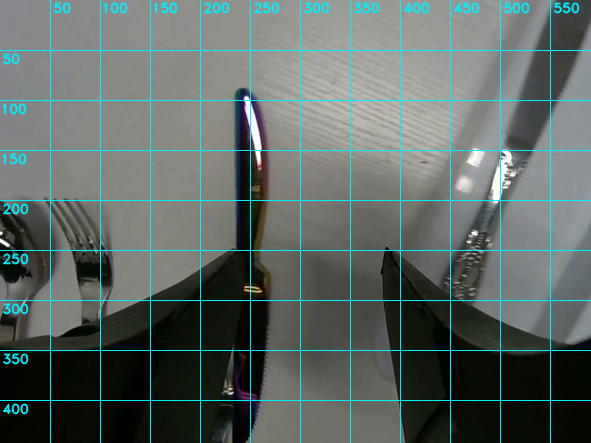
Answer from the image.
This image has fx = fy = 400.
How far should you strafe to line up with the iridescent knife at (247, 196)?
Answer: Left: 4.0 cm
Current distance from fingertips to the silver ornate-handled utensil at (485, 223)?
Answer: 10.8 cm
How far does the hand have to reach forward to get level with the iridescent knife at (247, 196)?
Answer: 6.8 cm
